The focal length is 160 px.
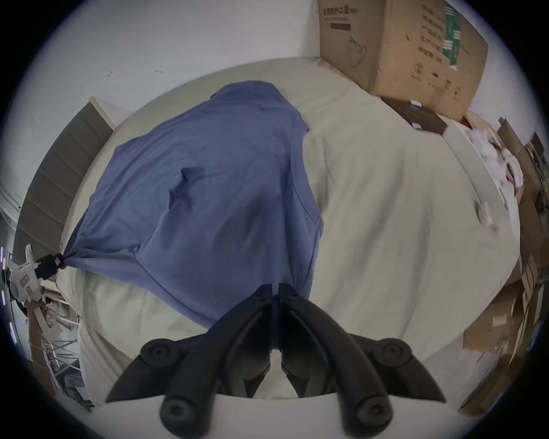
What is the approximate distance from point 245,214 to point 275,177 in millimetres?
67

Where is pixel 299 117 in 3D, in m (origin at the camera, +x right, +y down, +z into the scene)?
(0.049, -0.201, 0.275)

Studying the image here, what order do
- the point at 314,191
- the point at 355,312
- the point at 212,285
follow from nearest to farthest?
the point at 355,312, the point at 212,285, the point at 314,191

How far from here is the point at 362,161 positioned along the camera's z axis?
22.1cm

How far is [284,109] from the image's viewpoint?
29.0 centimetres

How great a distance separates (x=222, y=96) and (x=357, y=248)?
47.2 cm

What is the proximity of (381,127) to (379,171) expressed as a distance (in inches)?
5.43

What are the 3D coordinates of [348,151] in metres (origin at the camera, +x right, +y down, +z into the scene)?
(0.121, -0.111, 0.232)

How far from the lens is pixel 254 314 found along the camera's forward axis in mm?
72

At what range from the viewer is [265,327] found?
0.077 m

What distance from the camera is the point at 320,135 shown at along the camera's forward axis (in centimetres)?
25.3

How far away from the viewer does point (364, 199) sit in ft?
0.638

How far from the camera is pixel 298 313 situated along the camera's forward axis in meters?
0.071

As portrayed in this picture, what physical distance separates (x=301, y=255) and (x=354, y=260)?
0.061 m

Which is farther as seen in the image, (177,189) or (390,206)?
(177,189)

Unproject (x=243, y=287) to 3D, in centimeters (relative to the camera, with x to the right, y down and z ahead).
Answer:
(-3.5, 7.5, 16.8)

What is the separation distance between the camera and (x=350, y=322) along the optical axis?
0.455ft

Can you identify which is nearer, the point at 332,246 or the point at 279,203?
the point at 332,246

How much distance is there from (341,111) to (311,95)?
9.9 cm

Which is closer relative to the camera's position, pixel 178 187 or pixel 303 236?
pixel 303 236

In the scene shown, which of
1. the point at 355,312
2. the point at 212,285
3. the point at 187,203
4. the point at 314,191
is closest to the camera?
the point at 355,312

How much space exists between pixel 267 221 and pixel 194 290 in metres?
0.126

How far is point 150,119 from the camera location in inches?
18.08
